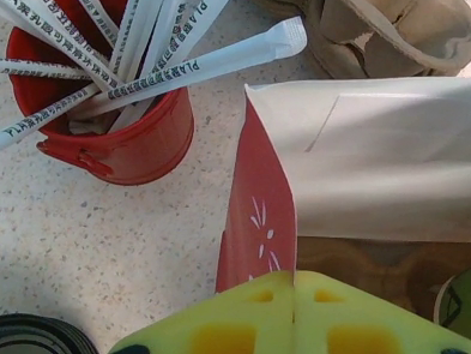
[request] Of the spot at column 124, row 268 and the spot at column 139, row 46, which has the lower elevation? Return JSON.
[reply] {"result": "spot at column 124, row 268"}
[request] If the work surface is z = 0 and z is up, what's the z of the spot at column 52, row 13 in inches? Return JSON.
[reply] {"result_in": 4.5}
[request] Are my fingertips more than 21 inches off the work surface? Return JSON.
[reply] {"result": false}
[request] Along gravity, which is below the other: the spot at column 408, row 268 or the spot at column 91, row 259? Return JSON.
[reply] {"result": "spot at column 91, row 259"}
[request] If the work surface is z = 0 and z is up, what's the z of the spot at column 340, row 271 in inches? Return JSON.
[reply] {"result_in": 1.6}
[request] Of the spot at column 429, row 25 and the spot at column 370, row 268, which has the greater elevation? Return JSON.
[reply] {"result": "spot at column 429, row 25"}
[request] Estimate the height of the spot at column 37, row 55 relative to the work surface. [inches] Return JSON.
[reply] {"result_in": 4.0}
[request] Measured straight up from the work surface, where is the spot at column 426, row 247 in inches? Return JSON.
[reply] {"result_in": 1.8}
